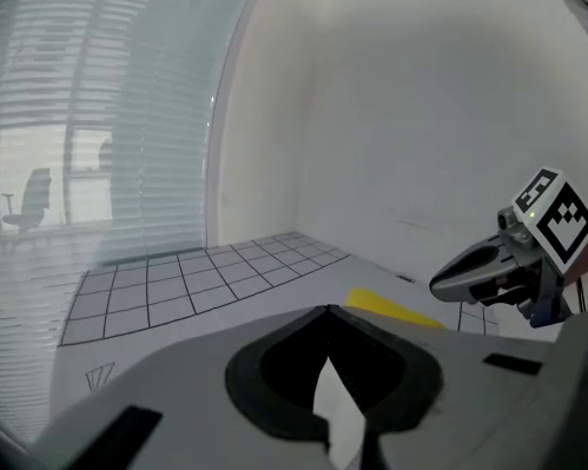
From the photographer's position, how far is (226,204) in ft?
1.462

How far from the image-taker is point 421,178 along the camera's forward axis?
31.2 cm

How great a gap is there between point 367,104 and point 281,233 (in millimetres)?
464

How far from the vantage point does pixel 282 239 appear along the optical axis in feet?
1.795

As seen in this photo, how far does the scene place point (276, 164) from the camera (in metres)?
0.501

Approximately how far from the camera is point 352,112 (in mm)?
404

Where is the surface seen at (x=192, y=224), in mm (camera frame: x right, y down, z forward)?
(-253, -23, 424)

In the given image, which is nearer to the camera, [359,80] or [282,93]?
[359,80]

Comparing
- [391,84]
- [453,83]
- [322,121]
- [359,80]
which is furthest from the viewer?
[322,121]

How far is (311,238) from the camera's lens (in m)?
0.577

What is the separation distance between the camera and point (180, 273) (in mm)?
323

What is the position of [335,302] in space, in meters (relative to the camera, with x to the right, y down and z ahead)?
(0.068, 0.116, 0.290)

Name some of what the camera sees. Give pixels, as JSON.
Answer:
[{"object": "corn cob", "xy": [388, 305]}]

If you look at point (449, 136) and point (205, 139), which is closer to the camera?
point (449, 136)

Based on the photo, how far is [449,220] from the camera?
0.281 meters

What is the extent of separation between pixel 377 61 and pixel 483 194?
43.7 cm

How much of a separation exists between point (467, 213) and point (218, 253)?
0.555m

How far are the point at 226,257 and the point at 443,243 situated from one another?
1.586 ft
